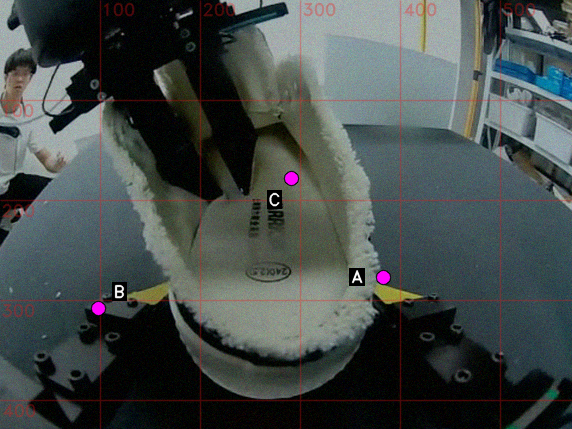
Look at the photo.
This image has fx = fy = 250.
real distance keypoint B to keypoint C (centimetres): 11.9
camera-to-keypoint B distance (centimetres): 6.1
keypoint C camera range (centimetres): 14.6
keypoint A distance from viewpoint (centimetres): 12.5
